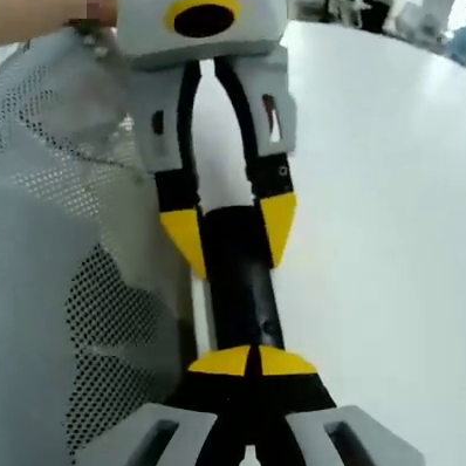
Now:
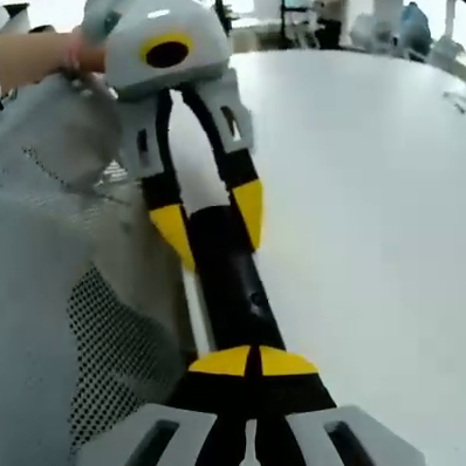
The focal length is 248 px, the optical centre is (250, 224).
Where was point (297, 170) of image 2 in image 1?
[329, 169]
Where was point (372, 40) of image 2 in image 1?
[417, 31]
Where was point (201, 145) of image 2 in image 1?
[228, 120]
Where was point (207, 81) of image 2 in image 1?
[250, 58]
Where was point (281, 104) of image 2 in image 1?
[320, 86]
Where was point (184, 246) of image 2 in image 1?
[195, 251]
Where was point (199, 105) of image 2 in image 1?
[233, 87]
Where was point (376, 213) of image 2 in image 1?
[402, 237]
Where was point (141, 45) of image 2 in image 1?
[169, 4]
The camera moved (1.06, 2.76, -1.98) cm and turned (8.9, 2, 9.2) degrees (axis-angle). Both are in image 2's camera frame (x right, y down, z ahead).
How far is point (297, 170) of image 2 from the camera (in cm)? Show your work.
Same point in image 1: (329, 169)
Lens distortion: too large to triangulate
Estimated depth ≈ 23.7 cm
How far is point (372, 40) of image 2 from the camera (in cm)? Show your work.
Same point in image 1: (417, 31)
Lens distortion: too large to triangulate
Estimated depth ≈ 180.0 cm
